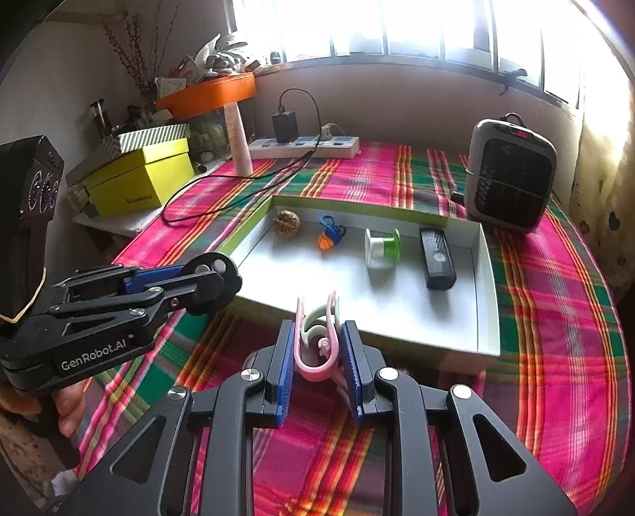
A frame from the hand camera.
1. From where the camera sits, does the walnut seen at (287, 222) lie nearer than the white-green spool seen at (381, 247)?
no
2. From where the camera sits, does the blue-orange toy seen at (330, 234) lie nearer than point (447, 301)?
no
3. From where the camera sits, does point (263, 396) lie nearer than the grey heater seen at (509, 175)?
yes
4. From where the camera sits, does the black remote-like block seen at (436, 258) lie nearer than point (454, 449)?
no
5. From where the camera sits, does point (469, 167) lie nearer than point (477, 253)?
no
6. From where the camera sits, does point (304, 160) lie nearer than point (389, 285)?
no
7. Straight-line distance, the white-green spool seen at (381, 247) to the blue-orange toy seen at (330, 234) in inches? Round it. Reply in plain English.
The distance separating the white-green spool seen at (381, 247) and the blue-orange toy seen at (330, 234) is roughly 2 in.
